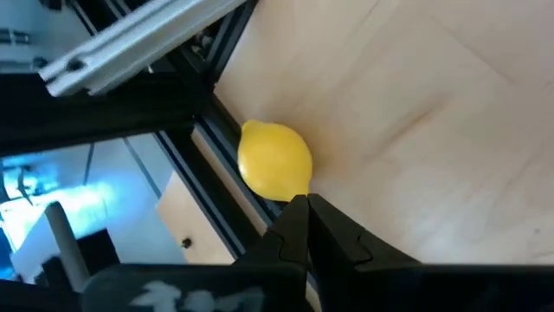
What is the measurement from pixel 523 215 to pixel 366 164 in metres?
0.072

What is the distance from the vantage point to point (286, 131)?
0.172 meters

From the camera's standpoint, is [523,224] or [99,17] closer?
[523,224]

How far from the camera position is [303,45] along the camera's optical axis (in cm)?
17.0

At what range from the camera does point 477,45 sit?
11.9 centimetres

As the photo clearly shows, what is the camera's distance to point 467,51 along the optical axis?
0.397 feet

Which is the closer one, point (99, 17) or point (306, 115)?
point (306, 115)

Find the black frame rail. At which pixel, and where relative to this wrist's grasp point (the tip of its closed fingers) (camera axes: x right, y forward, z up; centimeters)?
(217, 147), offset (-5.7, 10.5, 2.6)

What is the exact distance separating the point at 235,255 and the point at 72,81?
162 millimetres

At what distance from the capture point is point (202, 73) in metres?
0.216

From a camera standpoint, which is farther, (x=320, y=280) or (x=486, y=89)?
(x=486, y=89)

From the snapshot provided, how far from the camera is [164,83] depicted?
20.0 centimetres

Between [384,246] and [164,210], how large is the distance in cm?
29.3

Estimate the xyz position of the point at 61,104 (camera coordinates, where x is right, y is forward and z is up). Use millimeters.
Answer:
(-119, 151, 29)

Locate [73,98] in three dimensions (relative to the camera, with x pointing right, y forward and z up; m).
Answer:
(-0.116, 0.155, 0.033)

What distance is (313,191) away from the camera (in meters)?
0.186

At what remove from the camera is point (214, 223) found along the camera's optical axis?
23.5 centimetres

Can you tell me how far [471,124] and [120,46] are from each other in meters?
0.185

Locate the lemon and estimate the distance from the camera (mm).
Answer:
(275, 162), 165 mm
